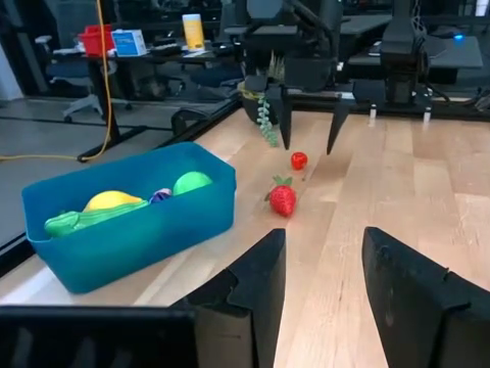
Horizontal move in the image needed to bring the blue tupperware to the small red fruit at (298, 158): right.
The horizontal direction the blue tupperware must move in the image to reach the red strawberry at (282, 198) is right.
The depth of the blue tupperware relative to the small red fruit at (298, 158), from the camera's perspective: closer.
Considering only the image's vertical axis, the way the blue tupperware lies from the small red fruit at (298, 158) is down.
